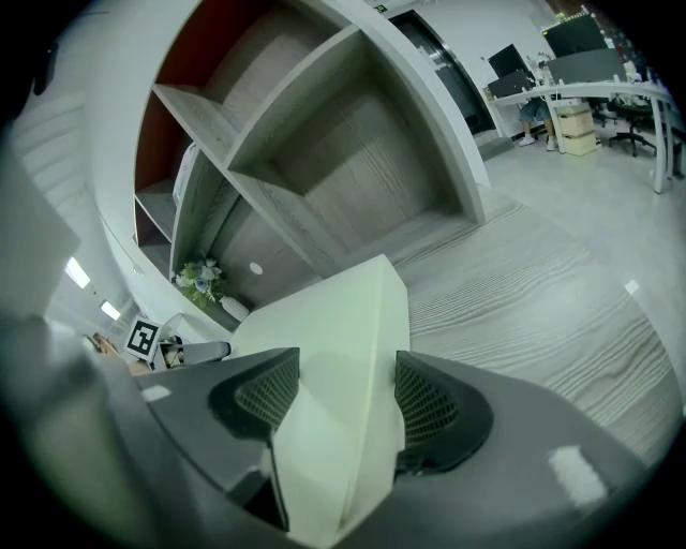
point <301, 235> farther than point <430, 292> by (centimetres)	10.5
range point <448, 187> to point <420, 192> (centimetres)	6.2
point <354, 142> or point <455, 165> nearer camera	point <455, 165>
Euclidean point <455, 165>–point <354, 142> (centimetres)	18.2
